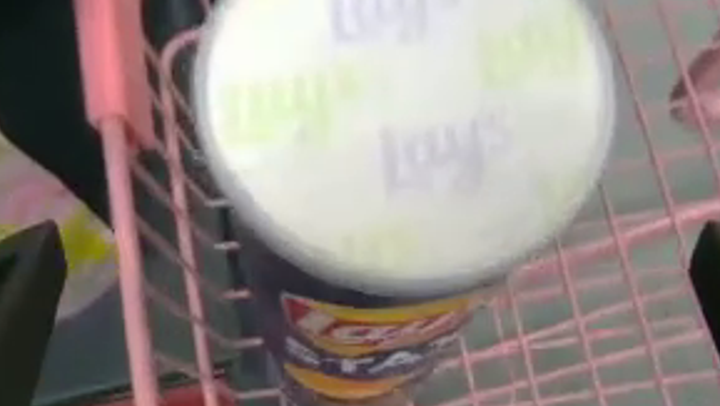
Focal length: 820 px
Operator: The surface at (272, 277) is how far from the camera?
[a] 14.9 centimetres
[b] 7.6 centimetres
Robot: a
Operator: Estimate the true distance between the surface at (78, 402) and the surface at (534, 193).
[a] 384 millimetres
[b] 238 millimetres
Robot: a
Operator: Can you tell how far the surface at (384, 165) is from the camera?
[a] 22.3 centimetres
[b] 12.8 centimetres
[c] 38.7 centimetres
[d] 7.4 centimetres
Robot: b
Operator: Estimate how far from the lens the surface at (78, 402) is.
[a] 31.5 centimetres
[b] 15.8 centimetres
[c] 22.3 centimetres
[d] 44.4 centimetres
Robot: d
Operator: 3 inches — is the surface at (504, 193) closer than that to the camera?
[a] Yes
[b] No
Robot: b
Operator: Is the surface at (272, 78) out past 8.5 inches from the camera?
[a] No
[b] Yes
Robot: a
